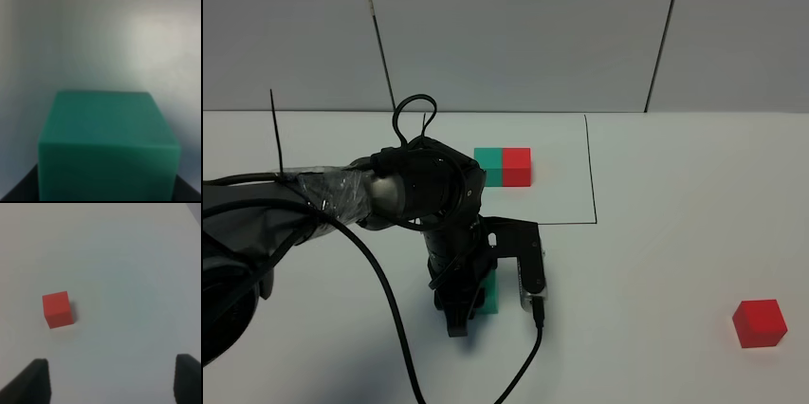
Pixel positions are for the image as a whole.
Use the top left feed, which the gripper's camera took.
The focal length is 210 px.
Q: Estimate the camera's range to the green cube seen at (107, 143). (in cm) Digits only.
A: 6.4
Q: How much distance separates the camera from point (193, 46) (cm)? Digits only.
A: 9.5
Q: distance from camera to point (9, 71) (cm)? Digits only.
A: 9.8
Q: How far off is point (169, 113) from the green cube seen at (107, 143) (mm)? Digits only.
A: 55
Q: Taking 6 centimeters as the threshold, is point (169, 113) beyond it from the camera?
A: yes
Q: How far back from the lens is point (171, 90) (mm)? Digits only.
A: 103
